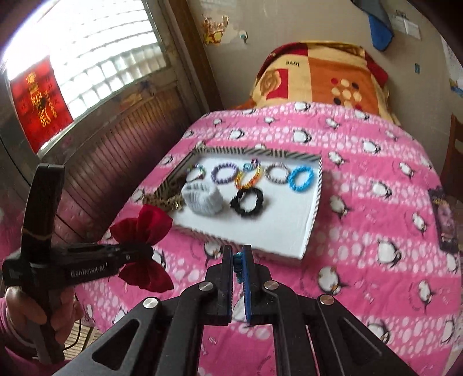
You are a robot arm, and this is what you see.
1. Hey, how wide's the black scrunchie? No need to be exact.
~6 centimetres
2. how far apart the red bow near x=152, y=225 and the black scrunchie near x=235, y=205
No need to be exact.
~17 centimetres
3. nearer the camera? the black scrunchie or the red bow
the red bow
